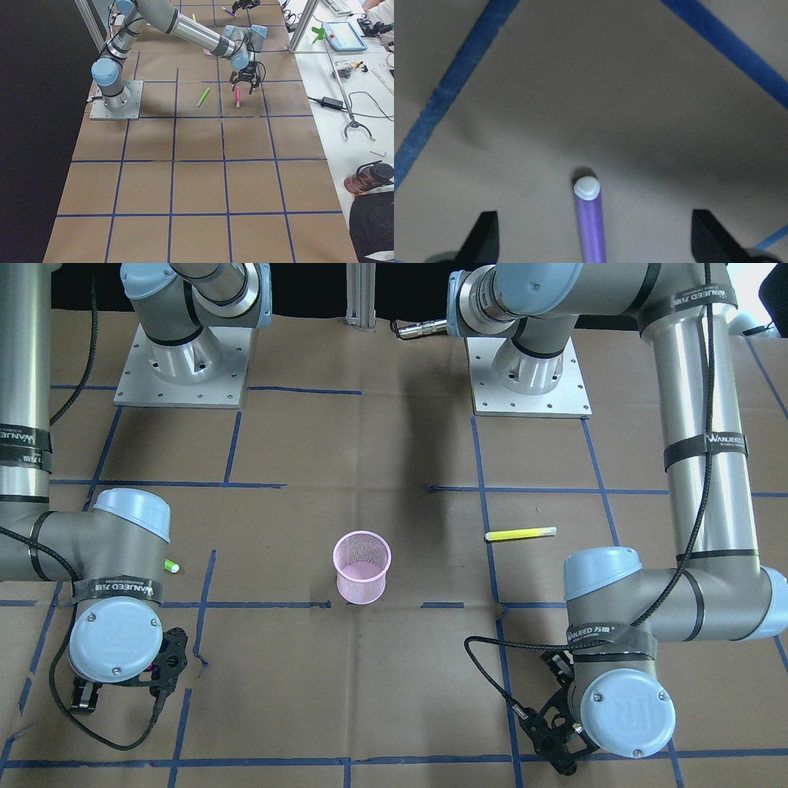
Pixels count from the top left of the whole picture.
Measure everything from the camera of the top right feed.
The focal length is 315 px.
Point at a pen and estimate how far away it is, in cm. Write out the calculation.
Pixel: (588, 225)
Endpoints: (578, 220), (602, 219)
Span in pixels = √((602 - 578)² + (220 - 219)²) = 24 px
Physical span ≈ 1.6 cm
Depth = focal length · physical span / span in pixels = 315 · 1.6 / 24 = 21.0 cm
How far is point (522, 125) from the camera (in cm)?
16.5
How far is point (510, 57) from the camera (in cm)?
14.6
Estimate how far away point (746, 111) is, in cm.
16.9
